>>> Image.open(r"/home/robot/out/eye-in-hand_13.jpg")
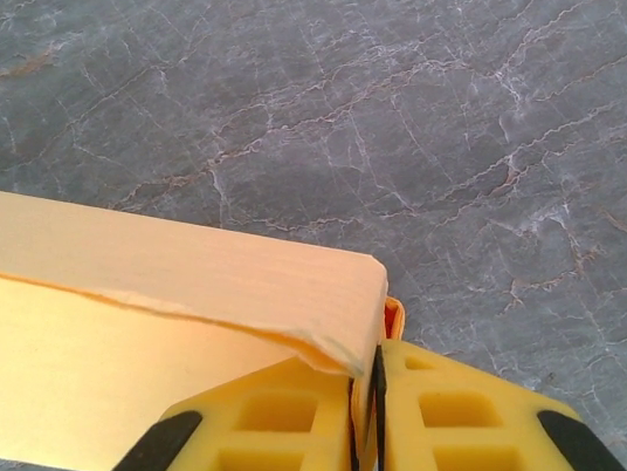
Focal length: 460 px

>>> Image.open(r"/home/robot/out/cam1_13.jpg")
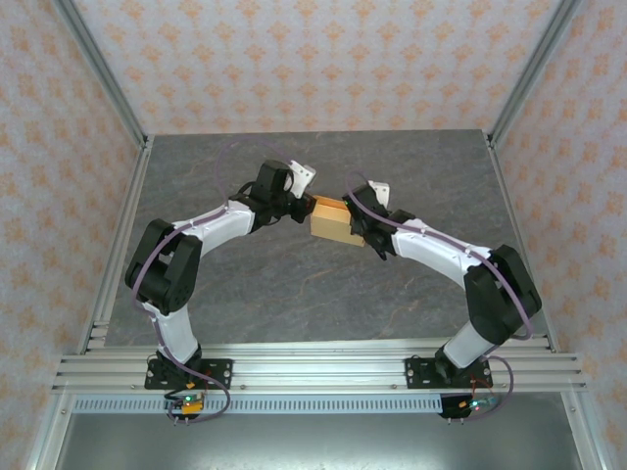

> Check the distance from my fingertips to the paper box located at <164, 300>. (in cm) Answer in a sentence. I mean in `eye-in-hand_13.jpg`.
Distance from the claw tips to the paper box located at <164, 300> is estimated at 4.4 centimetres.
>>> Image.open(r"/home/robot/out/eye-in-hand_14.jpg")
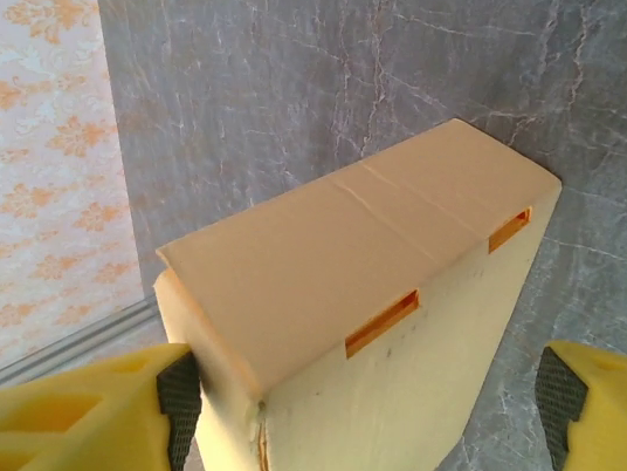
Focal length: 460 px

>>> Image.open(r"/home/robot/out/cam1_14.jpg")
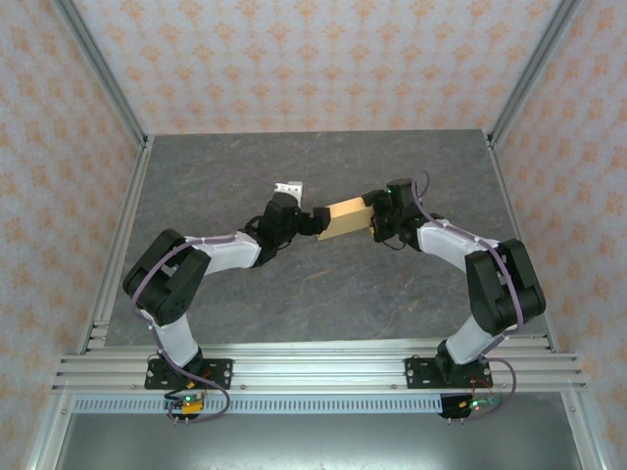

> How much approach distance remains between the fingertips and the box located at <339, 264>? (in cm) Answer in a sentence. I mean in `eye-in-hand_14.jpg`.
Depth-wise, along the approach, the box located at <339, 264> lies in front of the fingers by 0.9 centimetres.
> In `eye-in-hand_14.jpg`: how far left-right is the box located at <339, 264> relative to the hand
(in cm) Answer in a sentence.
The lateral move that lines the hand up with the box located at <339, 264> is 0.6 centimetres to the left.
